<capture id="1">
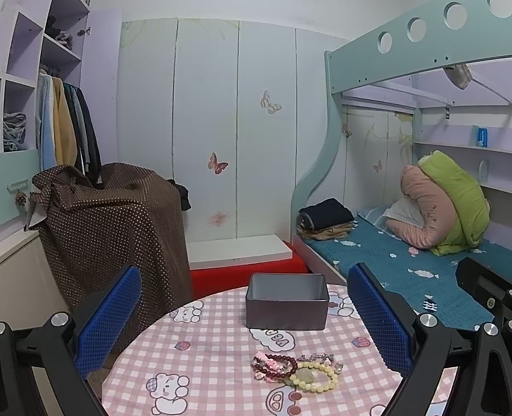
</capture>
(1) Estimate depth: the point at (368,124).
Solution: 6 feet
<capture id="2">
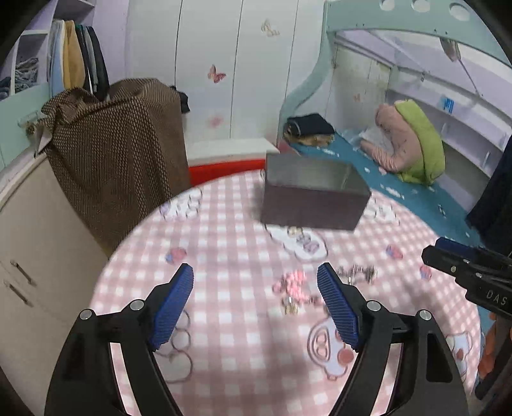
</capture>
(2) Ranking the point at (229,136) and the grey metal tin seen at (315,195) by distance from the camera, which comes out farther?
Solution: the point at (229,136)
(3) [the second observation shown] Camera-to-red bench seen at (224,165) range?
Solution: 4 feet
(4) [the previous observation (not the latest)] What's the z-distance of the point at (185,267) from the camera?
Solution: 4 feet
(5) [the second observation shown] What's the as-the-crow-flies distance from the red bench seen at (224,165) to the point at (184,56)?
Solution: 3 feet
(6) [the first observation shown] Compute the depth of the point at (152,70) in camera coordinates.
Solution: 4 feet
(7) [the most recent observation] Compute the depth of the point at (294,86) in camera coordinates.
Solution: 4 feet
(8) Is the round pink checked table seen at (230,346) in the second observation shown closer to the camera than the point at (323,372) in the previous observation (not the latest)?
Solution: yes
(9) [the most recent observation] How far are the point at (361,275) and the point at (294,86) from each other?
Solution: 5 feet
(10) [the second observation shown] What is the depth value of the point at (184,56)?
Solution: 3 feet
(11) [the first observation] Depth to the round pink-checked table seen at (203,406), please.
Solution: 1 foot
